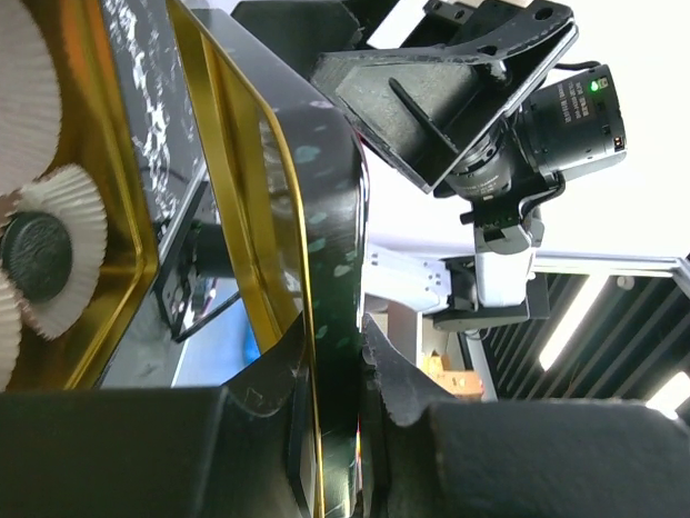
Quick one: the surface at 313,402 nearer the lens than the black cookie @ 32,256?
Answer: yes
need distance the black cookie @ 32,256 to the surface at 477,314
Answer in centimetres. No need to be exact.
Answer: As the crow flies, the black cookie @ 32,256 to the surface at 477,314 is 48cm.
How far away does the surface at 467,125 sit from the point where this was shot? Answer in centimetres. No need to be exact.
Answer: The depth of the surface at 467,125 is 21cm.
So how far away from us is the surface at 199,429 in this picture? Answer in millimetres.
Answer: From where the picture was taken, the surface at 199,429 is about 37mm away.
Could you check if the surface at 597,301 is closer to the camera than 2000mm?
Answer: no
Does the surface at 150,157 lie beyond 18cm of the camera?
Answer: yes
